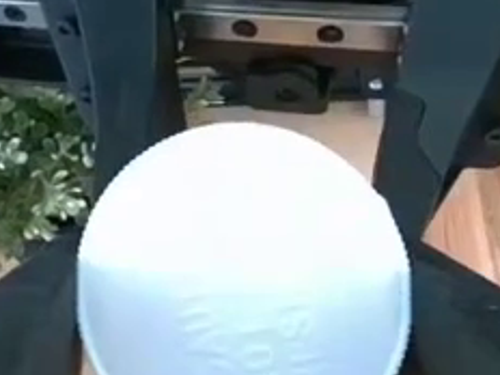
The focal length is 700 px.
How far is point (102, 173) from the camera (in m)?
0.146
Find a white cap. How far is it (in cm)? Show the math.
Position in the image: (242, 259)
Edge pixels: (78, 295), (408, 295)
Span in the image = 408 - 78 = 330 px
Physical span ≈ 4.3 cm
Depth = focal length * physical span / span in the image = 700 * 4.3 / 330 = 9.1 cm
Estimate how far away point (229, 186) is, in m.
0.095
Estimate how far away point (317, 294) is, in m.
0.089
